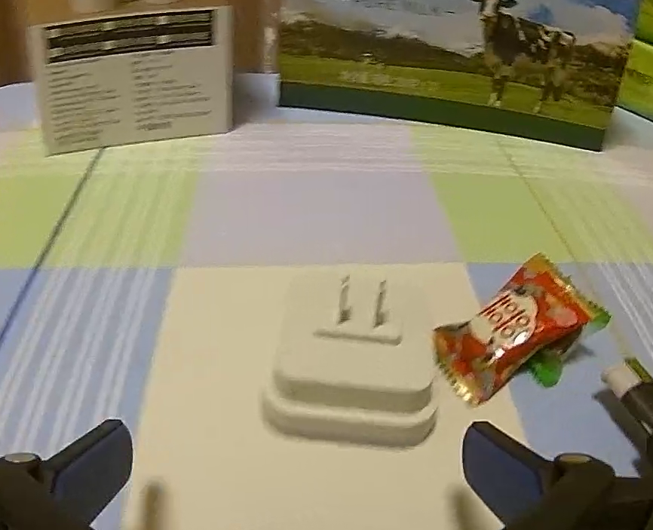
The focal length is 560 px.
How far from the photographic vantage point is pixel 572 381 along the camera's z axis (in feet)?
0.74

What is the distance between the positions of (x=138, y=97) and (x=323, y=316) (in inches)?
8.88

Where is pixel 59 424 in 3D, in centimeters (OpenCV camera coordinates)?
(-9.8, 5.8, 18.6)

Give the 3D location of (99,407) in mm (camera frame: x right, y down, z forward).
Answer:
(-85, 53, 195)

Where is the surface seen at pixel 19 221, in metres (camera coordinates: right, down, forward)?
(-0.172, -0.026, 0.283)

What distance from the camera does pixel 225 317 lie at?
239 millimetres

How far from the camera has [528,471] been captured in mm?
104

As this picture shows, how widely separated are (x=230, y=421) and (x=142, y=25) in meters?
0.25

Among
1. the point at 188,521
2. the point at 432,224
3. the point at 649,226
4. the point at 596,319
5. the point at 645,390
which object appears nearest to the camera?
the point at 188,521

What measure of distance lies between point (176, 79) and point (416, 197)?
0.563 ft

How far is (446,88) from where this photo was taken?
15.97 inches

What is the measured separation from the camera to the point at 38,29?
292 millimetres

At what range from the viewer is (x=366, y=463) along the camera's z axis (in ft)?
0.62

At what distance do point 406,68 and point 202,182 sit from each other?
18.0 centimetres

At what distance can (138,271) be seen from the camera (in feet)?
0.85

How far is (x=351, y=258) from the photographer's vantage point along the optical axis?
0.919ft

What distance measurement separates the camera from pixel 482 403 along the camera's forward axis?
8.37 inches

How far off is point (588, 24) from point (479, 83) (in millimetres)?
99

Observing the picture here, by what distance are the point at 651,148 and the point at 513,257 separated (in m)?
0.27

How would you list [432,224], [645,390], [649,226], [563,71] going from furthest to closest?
[563,71], [649,226], [432,224], [645,390]

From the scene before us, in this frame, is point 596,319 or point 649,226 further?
point 649,226

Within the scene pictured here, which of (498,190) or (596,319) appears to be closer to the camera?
(596,319)

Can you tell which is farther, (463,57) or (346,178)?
(463,57)
